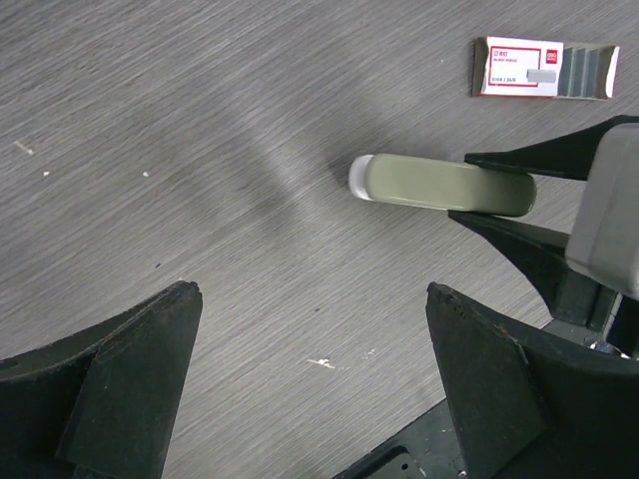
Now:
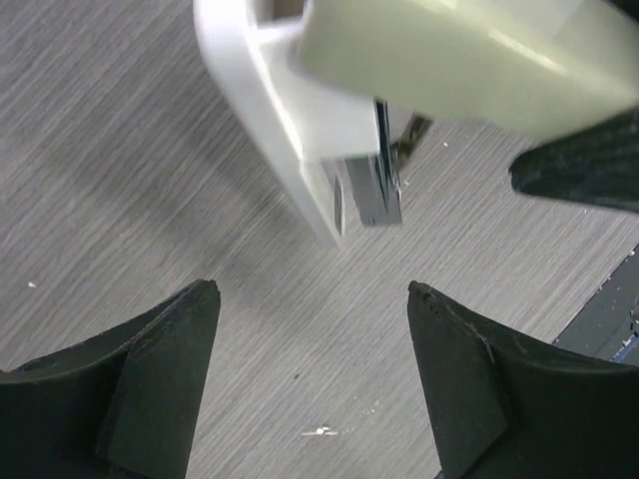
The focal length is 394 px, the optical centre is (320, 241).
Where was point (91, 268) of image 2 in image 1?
[192, 175]
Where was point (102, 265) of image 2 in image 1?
[201, 176]
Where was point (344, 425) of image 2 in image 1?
[342, 363]
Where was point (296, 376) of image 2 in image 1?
[316, 309]
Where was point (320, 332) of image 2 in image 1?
[345, 279]
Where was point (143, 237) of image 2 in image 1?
[238, 162]
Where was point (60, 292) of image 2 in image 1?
[164, 187]
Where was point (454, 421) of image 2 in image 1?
on the gripper
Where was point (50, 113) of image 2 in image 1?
[202, 50]
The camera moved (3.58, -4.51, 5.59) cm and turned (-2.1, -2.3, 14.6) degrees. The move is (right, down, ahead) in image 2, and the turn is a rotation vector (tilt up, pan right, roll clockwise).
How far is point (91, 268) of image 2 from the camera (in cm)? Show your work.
In image 1: (192, 175)
Lens distortion: small
Without the rotation = (192, 175) rotated by (2.1, 2.3, -14.6) degrees = (194, 193)
Parallax in x = 194 - 91 = 103 px
Pixels from centre = 194 - 320 = -126 px
Depth = (focal length * move right - pixels from centre * move ahead) / parallax = (394 * 3.58 - (-126) * 5.59) / 103 = (1410.52 - (-704.34)) / 103 = 2114.86 / 103 = 20.5 cm
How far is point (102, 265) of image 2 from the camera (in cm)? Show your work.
In image 1: (201, 176)
Lens distortion: small
Without the rotation = (201, 176) rotated by (2.1, 2.3, -14.6) degrees = (203, 192)
Parallax in x = 203 - 102 = 101 px
Pixels from centre = 203 - 320 = -117 px
Depth = (focal length * move right - pixels from centre * move ahead) / parallax = (394 * 3.58 - (-117) * 5.59) / 101 = (1410.52 - (-654.03)) / 101 = 2064.55 / 101 = 20.4 cm
